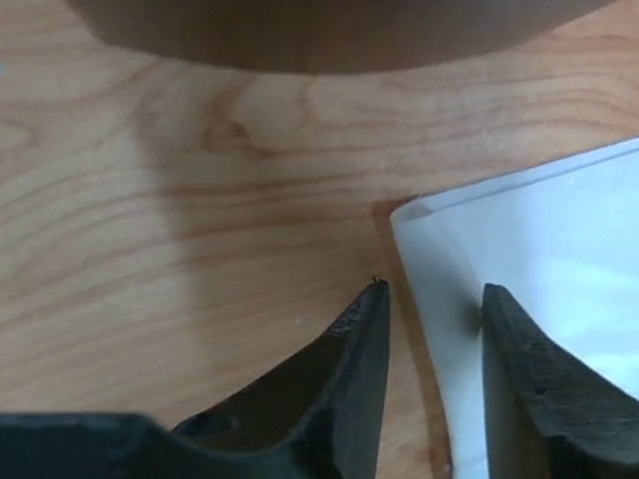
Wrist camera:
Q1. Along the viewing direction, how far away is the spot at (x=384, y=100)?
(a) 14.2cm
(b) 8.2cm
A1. a

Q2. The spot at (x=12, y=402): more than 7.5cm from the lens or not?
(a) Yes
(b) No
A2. a

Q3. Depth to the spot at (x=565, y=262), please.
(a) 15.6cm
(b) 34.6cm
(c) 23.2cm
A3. a

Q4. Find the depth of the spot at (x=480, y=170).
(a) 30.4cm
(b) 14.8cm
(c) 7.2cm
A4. b

